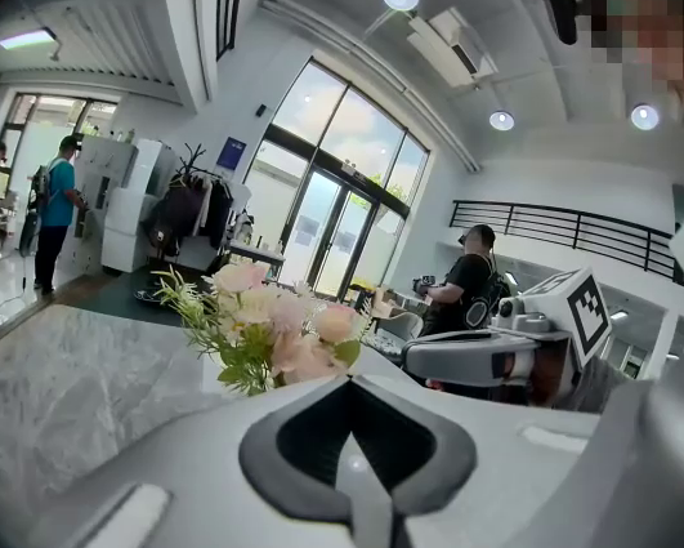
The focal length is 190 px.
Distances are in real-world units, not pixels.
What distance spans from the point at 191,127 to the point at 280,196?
1.81 metres

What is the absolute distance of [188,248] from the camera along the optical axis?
2402mm

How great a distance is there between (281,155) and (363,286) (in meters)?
3.08

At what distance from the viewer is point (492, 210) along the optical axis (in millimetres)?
3877

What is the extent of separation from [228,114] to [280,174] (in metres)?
1.29

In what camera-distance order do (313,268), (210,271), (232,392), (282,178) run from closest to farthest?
(232,392)
(210,271)
(282,178)
(313,268)

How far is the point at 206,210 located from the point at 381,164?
3.47 metres

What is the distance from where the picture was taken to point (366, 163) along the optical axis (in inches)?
146.87

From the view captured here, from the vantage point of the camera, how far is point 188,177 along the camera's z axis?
188.8 cm

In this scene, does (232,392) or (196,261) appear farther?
(196,261)

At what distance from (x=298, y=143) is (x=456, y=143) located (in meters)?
3.77

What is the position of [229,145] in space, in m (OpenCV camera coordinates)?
(-1.683, -1.942, 2.418)

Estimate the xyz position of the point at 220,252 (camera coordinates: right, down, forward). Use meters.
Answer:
(-1.794, -0.334, 2.638)

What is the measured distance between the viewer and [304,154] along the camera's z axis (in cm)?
315.4

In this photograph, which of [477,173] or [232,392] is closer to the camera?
[232,392]

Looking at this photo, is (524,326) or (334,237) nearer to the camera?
(524,326)

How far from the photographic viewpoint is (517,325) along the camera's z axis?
0.14 metres

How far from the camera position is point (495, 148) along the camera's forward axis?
3893mm

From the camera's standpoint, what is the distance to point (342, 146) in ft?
11.23

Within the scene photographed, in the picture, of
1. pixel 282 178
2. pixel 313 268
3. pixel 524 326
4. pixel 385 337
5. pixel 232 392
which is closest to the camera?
pixel 524 326

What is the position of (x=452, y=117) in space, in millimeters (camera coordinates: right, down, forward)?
(2760, -3981, 3779)

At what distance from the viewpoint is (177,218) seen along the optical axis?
1.77 m

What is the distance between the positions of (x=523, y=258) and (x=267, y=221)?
5.06 m
